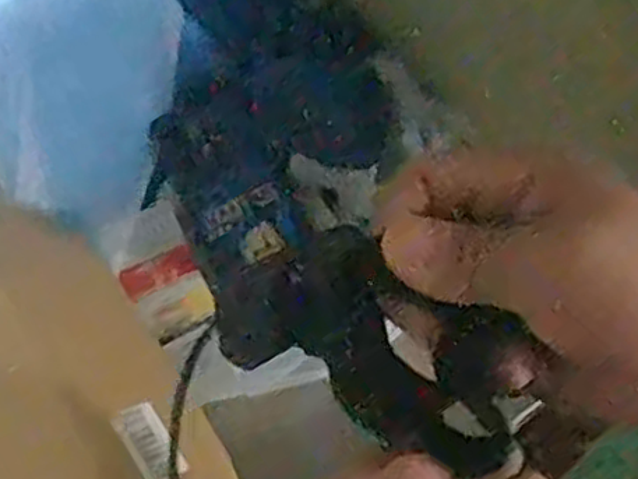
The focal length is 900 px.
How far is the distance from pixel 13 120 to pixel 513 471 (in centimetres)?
45.0

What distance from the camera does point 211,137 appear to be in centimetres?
67.4

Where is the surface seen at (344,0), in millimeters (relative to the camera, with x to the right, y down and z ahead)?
(19, -183, 693)

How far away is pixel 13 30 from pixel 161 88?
0.11 m

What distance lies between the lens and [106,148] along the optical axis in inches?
25.84

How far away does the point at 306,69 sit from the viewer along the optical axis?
689 mm

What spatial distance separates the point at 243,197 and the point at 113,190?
94 mm

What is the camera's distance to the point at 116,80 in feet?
2.18

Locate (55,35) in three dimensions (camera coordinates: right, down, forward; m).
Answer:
(-0.193, -0.149, 0.654)

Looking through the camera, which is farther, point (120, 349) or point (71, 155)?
point (71, 155)

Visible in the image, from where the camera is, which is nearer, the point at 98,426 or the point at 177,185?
the point at 98,426

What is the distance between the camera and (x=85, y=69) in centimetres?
65.9

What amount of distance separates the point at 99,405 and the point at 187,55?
281mm

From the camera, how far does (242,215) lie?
659 millimetres

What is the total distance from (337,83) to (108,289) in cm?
23.0

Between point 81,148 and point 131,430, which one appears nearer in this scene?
point 131,430

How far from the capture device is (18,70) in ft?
2.11

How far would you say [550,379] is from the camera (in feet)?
1.03

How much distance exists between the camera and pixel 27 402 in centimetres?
53.4

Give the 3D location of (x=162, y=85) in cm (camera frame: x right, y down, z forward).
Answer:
(-11.7, -11.5, 67.4)

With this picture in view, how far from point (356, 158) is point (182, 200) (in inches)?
5.17
